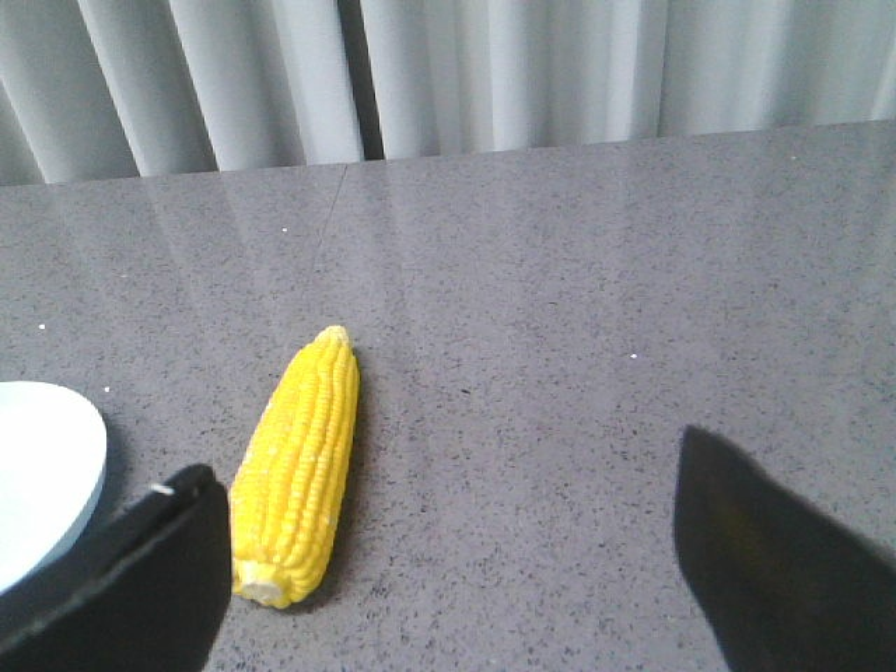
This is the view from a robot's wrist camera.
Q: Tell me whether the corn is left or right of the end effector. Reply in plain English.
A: My answer: left.
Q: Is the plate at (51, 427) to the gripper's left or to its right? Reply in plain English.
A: Hmm, left.
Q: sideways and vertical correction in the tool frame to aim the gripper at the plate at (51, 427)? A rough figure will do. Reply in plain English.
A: Go 235 mm to the left and 131 mm down.
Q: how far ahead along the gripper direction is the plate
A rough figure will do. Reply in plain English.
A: I'd say 260 mm.
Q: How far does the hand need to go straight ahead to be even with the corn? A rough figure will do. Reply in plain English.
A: Estimated 162 mm.
